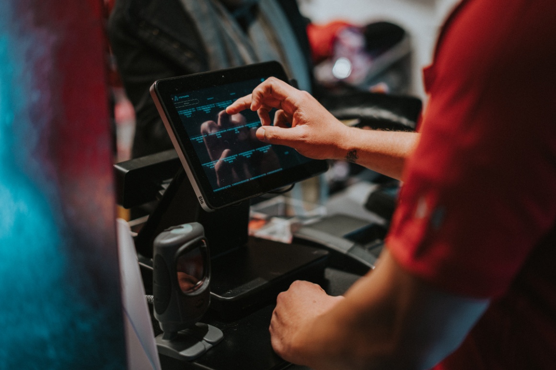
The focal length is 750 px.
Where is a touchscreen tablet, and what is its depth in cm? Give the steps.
Location: (225, 137)
Endpoints: (176, 78), (271, 190)
Size in the image = √((271 - 176)² + (190 - 78)²) = 147 px
Physical size ≈ 18.6 cm
Depth = focal length × physical size / size in the image = 750 × 18.6 / 147 = 94.9 cm
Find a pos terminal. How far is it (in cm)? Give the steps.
Location: (229, 186)
Endpoints: (202, 72), (258, 301)
Size in the image = √((258 - 202)² + (301 - 72)²) = 236 px
Physical size ≈ 30.5 cm
Depth = focal length × physical size / size in the image = 750 × 30.5 / 236 = 96.9 cm
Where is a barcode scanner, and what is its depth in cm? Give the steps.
Location: (183, 292)
Endpoints: (179, 225), (187, 360)
Size in the image = √((187 - 179)² + (360 - 225)²) = 135 px
Physical size ≈ 14.9 cm
Depth = focal length × physical size / size in the image = 750 × 14.9 / 135 = 82.8 cm
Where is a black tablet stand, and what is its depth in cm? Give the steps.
Location: (231, 249)
Endpoints: (116, 166), (318, 279)
Size in the image = √((318 - 116)² + (279 - 166)²) = 231 px
Physical size ≈ 30.5 cm
Depth = focal length × physical size / size in the image = 750 × 30.5 / 231 = 99.0 cm
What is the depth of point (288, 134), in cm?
96.3
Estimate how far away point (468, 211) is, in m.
0.643
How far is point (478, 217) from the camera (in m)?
0.642
